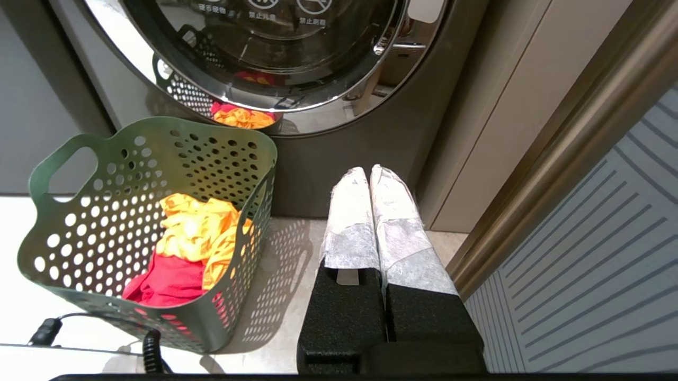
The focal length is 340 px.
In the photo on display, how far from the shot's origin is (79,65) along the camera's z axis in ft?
2.124

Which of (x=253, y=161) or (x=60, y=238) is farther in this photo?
(x=253, y=161)

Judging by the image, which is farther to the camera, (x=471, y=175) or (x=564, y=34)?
(x=471, y=175)

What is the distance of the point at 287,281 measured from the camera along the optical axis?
31.14 inches

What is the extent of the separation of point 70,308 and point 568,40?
3.401 ft

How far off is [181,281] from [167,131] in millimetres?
293

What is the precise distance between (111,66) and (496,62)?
0.660 metres

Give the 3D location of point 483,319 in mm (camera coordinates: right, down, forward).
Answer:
(170, 154, 395)

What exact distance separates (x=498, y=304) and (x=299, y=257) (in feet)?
1.772

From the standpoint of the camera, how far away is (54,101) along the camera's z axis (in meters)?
0.673

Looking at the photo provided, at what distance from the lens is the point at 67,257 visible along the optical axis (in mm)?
541

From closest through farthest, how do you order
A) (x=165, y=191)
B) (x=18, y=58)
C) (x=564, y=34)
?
(x=564, y=34) < (x=18, y=58) < (x=165, y=191)

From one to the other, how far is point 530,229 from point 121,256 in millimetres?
694

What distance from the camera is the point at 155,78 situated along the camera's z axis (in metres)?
0.586

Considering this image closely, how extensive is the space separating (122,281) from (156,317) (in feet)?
0.894

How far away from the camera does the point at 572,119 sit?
253mm

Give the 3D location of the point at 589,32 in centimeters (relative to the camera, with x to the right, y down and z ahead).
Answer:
(37.2, -22.9, 50.0)

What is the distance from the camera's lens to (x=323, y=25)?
0.524 meters

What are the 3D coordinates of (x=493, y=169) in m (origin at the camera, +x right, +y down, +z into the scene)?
(0.332, -0.039, 0.727)

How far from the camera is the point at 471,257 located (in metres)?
0.403

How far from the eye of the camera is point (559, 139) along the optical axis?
0.866ft

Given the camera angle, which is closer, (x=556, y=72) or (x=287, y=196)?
(x=556, y=72)

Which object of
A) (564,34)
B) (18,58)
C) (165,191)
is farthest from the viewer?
(165,191)
